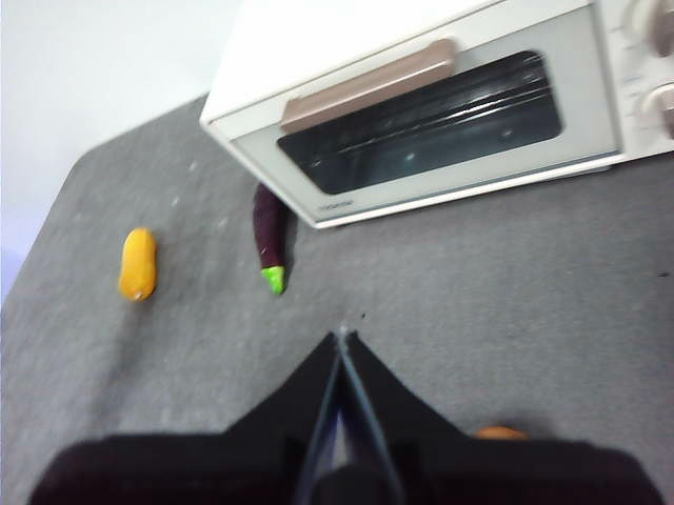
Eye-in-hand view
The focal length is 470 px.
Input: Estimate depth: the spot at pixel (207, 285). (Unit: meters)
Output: 0.597 m
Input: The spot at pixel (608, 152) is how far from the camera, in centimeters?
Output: 37.1 cm
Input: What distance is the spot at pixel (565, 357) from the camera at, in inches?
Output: 13.8 in
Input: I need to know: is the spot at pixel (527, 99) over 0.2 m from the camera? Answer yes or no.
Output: yes
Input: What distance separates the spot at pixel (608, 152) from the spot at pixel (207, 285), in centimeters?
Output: 45.6 cm
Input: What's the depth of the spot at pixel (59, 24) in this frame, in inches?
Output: 30.6 in
